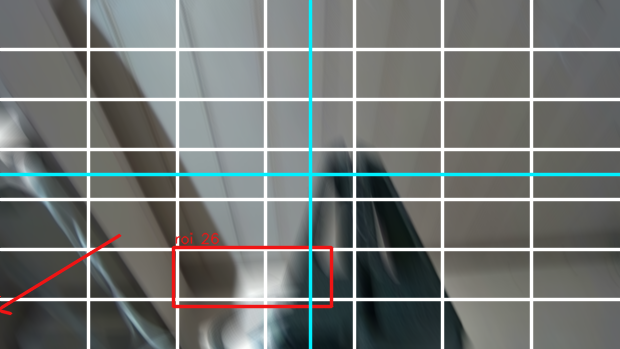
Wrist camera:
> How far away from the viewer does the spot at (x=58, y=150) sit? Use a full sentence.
Measured from the camera, the spot at (x=58, y=150) is 53.0 centimetres away.
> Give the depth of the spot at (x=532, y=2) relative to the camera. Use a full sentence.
Seen from the camera, the spot at (x=532, y=2) lies at a depth of 63.3 centimetres.
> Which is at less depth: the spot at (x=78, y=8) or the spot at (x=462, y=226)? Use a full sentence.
For the spot at (x=78, y=8) versus the spot at (x=462, y=226), closer to the camera is the spot at (x=78, y=8).
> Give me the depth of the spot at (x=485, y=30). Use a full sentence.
The depth of the spot at (x=485, y=30) is 66.6 centimetres.
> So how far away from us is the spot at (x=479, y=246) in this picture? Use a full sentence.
The spot at (x=479, y=246) appears at a camera distance of 120.5 centimetres.
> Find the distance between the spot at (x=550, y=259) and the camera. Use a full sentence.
Seen from the camera, the spot at (x=550, y=259) lies at a depth of 124.7 centimetres.
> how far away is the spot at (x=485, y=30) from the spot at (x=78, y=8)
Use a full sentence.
The direct distance between the spot at (x=78, y=8) and the spot at (x=485, y=30) works out to 74.9 centimetres.
